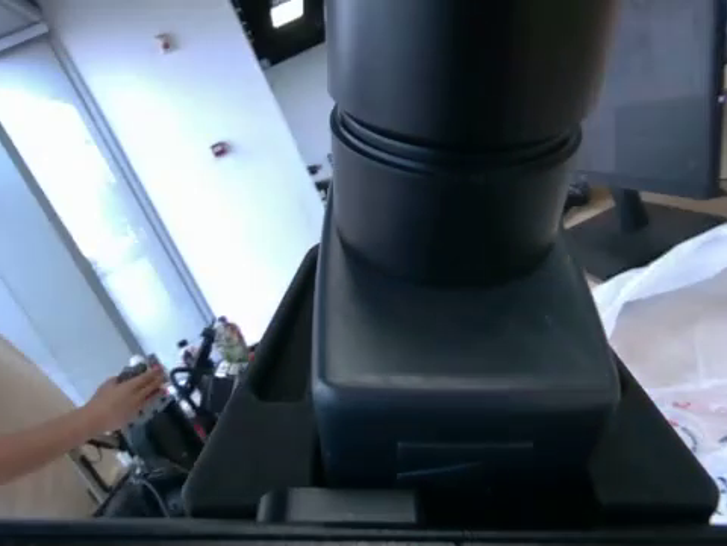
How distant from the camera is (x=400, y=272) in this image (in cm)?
7.2

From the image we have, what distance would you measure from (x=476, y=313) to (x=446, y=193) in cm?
1.8

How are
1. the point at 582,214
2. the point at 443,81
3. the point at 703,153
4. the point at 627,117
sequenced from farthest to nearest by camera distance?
the point at 582,214, the point at 627,117, the point at 703,153, the point at 443,81

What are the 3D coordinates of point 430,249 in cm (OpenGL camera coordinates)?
(1.0, 0.3, -6.9)

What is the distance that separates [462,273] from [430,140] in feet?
0.066

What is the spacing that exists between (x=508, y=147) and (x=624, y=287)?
18.14 inches

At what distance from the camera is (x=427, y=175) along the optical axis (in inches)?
2.45

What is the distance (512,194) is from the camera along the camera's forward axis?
64mm

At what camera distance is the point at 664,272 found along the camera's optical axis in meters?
0.460

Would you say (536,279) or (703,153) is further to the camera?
(703,153)

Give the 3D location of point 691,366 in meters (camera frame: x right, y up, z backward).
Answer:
(0.293, -0.083, -0.422)

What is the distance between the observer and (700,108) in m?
0.473

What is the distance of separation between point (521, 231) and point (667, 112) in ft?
1.910

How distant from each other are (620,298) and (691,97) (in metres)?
0.224

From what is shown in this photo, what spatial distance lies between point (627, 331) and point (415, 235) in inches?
19.37

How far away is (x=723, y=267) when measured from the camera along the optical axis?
18.00 inches

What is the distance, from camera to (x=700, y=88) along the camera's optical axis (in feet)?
1.535

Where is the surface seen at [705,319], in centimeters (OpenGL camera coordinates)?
(33.3, -4.5, -46.0)

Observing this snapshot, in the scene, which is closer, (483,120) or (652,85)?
(483,120)

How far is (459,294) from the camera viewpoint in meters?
0.071

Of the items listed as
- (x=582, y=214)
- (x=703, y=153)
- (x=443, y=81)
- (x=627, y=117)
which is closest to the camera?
(x=443, y=81)

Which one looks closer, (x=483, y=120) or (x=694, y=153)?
(x=483, y=120)

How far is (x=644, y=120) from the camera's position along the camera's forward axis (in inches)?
22.50
